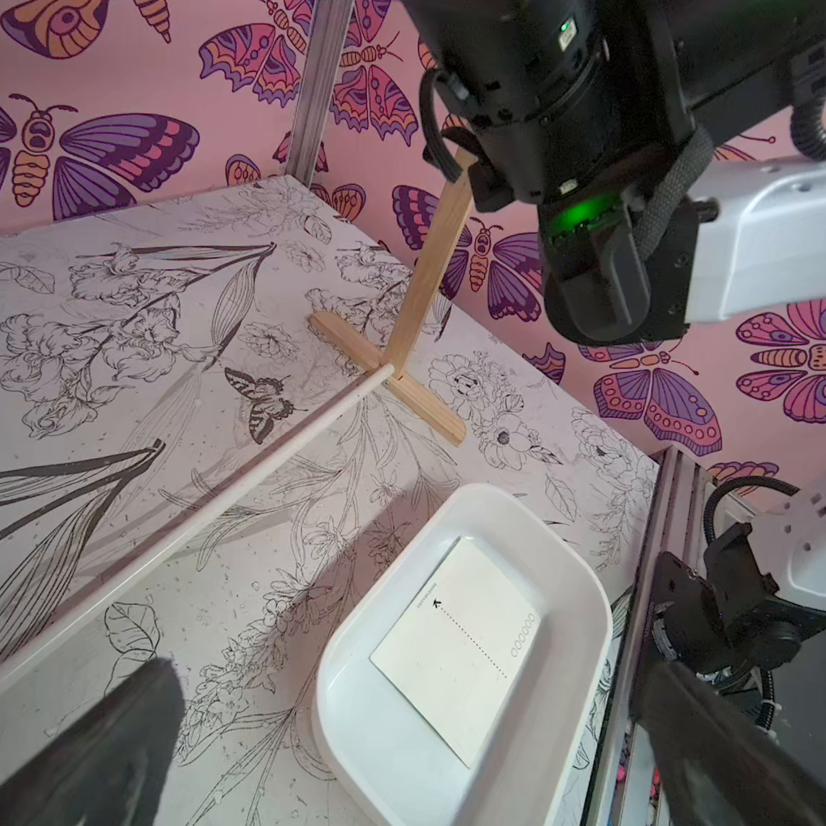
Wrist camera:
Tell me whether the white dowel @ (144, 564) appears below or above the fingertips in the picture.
The white dowel @ (144, 564) appears above the fingertips in the picture.

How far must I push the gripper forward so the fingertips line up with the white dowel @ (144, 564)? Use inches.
7.4 inches ahead.

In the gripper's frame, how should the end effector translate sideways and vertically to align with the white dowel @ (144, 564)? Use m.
Move the gripper 0.187 metres to the left and 0.145 metres down.

